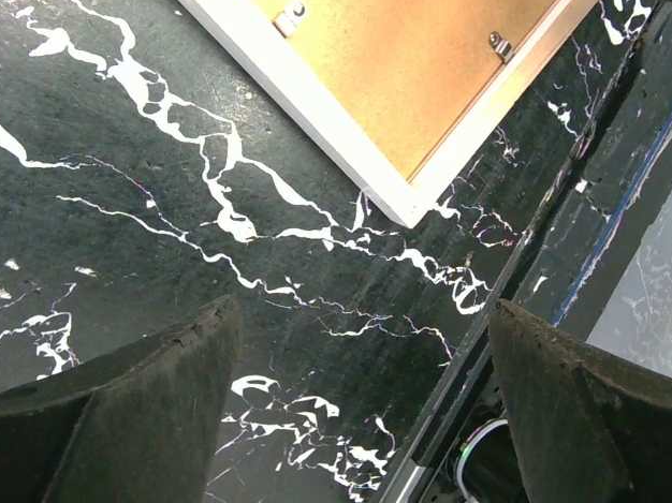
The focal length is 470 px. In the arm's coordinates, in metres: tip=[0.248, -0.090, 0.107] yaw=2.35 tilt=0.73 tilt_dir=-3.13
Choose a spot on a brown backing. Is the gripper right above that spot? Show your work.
Brown backing: at (390, 42)
Going straight down, the gripper lands at: (265, 227)
Gap right in the image ~ 0.062 m
Gap up in the image ~ 0.082 m
Image right, in the arm's axes = (cos(yaw), sin(yaw)) = (cos(2.35), sin(2.35)) = (-0.703, 0.711)
Image up, in the arm's axes = (-sin(yaw), cos(yaw)) = (-0.711, -0.703)
Move = gap right * image right + gap up * image up = 0.062 * (-0.703, 0.711) + 0.082 * (-0.711, -0.703) = (-0.102, -0.014) m
New position = tip + move = (0.248, -0.090) + (-0.102, -0.014) = (0.146, -0.104) m
Length of the move = sqrt((-0.102)**2 + (-0.014)**2) = 0.103 m
Lined up (within 0.02 m)? 0.103 >= 0.02, so no
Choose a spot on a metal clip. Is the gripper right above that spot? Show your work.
Metal clip: at (500, 44)
Going straight down, the gripper lands at: (265, 227)
Gap right in the image ~ 0.131 m
Gap up in the image ~ 0.083 m
Image right, in the arm's axes = (cos(yaw), sin(yaw)) = (cos(2.35), sin(2.35)) = (-0.703, 0.711)
Image up, in the arm's axes = (-sin(yaw), cos(yaw)) = (-0.711, -0.703)
Move = gap right * image right + gap up * image up = 0.131 * (-0.703, 0.711) + 0.083 * (-0.711, -0.703) = (-0.151, 0.035) m
New position = tip + move = (0.248, -0.090) + (-0.151, 0.035) = (0.097, -0.055) m
Length of the move = sqrt((-0.151)**2 + 0.035**2) = 0.155 m
Lined up (within 0.02 m)? 0.155 >= 0.02, so no
